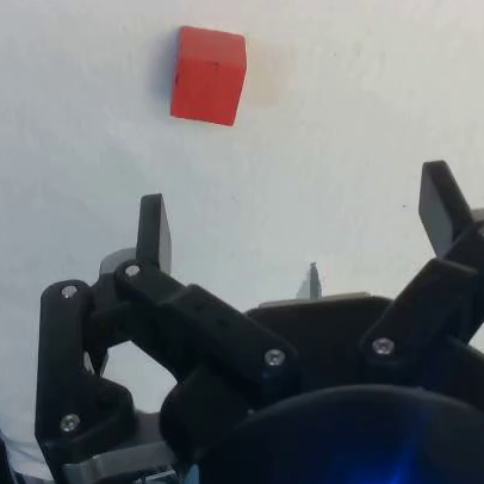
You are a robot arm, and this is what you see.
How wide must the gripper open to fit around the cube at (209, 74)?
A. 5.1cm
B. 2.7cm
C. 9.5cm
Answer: A. 5.1cm
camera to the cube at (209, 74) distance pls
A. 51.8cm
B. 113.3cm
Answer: A. 51.8cm
